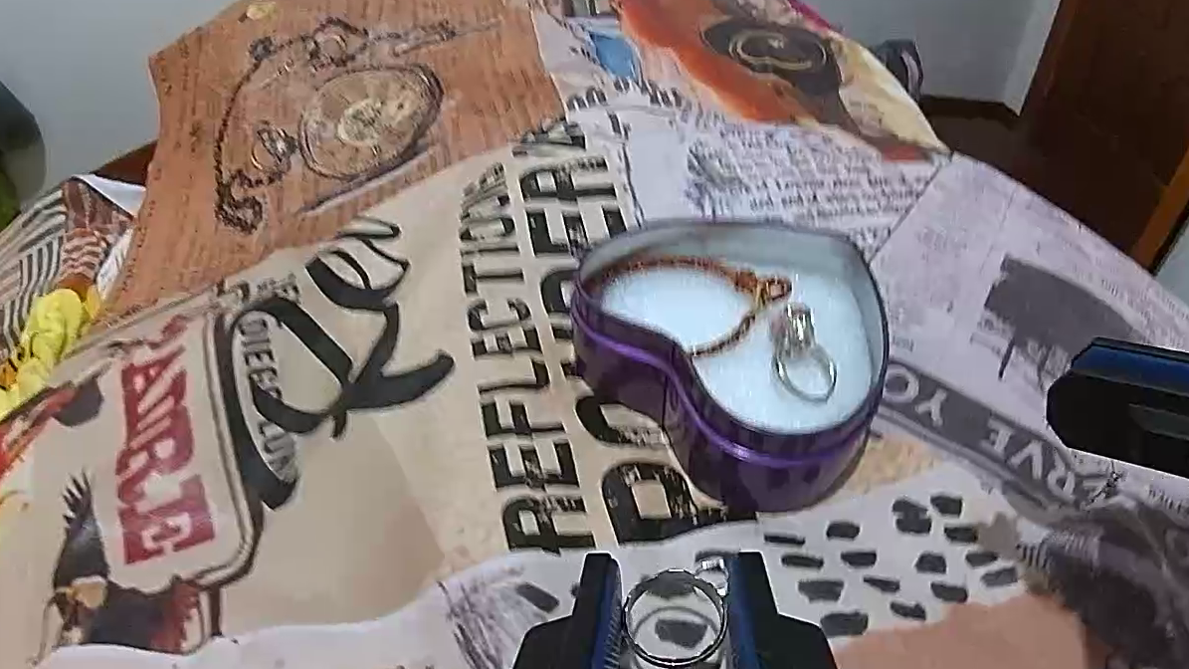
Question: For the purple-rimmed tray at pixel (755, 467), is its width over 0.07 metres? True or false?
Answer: true

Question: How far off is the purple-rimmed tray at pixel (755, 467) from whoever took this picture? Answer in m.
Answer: I'd say 0.155 metres.

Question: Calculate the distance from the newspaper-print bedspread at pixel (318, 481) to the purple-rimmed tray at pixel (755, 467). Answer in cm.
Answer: 13.4 centimetres or so.

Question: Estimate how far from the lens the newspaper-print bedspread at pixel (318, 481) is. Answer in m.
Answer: That's 0.169 metres.

